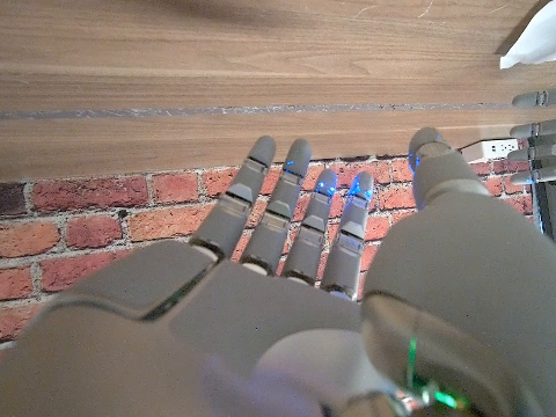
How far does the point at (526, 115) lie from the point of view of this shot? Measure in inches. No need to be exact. 21
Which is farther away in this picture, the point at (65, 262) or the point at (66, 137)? point at (65, 262)
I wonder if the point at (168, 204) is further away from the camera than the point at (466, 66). Yep.
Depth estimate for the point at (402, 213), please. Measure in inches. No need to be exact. 26
